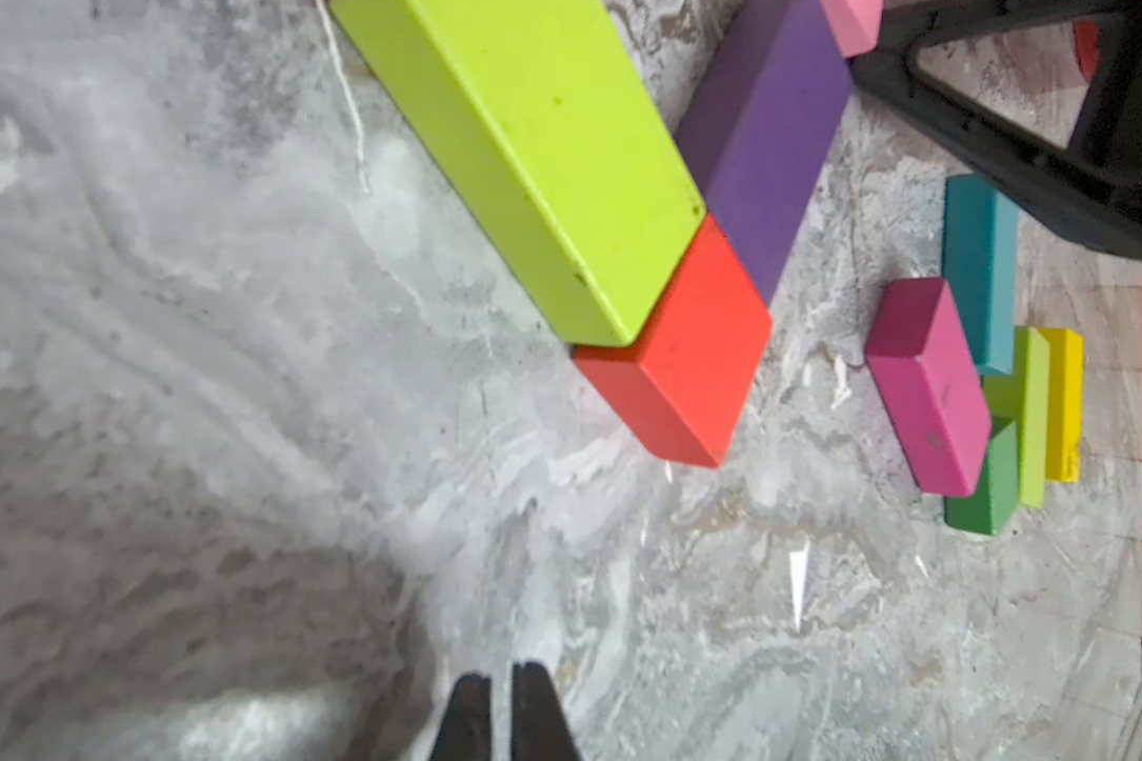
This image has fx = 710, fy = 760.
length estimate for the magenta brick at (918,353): 2.6 inches
